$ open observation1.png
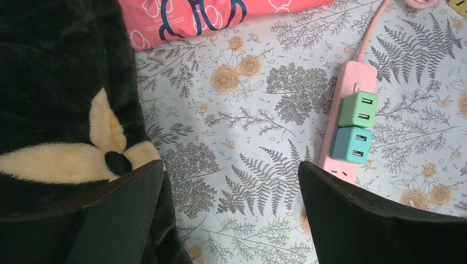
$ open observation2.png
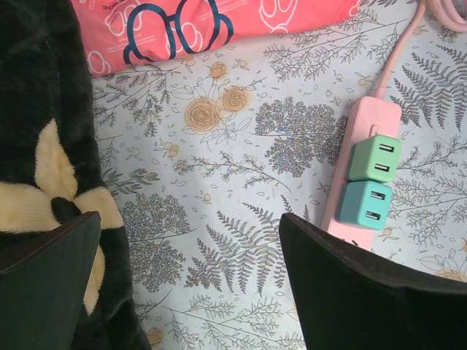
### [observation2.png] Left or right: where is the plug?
Right.

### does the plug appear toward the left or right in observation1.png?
Right.

